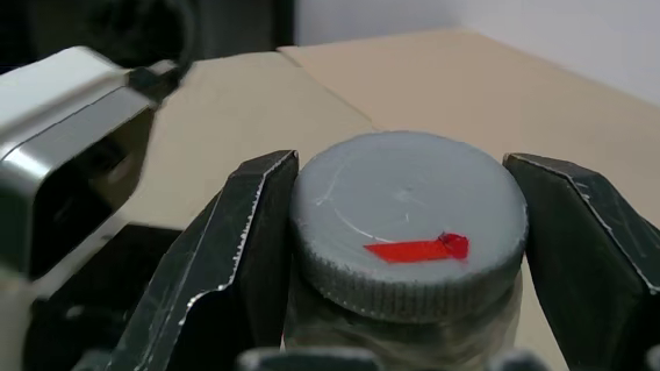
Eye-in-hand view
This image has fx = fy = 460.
Before I do anything, I need to know how wide the grey lid is. Use a full sentence. A grasp on the grey lid requires a jaw opening of about 1.6 inches.
Please determine how far apart the red strip near (450, 245) and the grey lid near (399, 186) are. Use a full sentence. The segment joining the red strip near (450, 245) and the grey lid near (399, 186) has a length of 0.7 inches.
